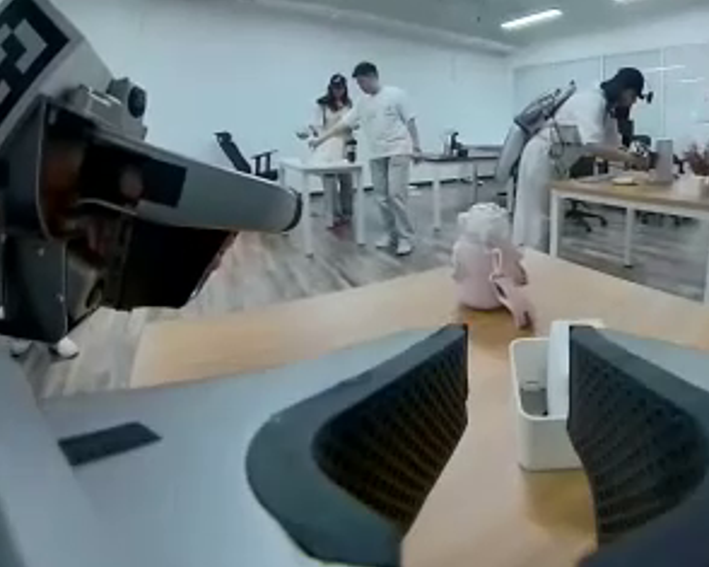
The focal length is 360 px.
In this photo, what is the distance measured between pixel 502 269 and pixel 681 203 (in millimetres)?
1248

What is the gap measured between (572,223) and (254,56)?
4.84 metres

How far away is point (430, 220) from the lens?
4176 mm

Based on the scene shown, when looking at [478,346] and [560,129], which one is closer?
[478,346]

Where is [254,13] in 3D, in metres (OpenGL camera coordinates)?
(-1.750, 3.601, -4.580)

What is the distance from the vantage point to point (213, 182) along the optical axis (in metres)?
0.18

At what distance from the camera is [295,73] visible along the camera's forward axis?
196.13 inches

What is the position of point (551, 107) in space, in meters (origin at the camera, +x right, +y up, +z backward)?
(1.095, 0.995, -1.731)

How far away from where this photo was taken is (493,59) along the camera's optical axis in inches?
200.63

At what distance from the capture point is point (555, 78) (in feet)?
13.95

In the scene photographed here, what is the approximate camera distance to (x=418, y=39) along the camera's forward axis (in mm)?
4997

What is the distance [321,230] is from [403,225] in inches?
43.04

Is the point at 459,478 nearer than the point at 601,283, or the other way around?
the point at 459,478

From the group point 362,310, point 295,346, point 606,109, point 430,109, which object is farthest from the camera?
point 430,109

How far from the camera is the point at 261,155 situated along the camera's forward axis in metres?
5.03

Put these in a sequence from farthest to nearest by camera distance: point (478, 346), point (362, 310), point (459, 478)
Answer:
point (362, 310) > point (478, 346) > point (459, 478)

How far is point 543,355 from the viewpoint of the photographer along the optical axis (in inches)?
14.76

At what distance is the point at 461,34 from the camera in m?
4.77

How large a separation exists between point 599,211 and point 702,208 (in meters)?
3.13

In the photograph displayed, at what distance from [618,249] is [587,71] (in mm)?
3185

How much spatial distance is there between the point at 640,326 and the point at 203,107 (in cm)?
565.9

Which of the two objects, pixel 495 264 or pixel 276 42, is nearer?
pixel 495 264

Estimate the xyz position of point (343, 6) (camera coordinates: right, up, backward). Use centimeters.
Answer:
(-46.2, 376.9, -438.8)
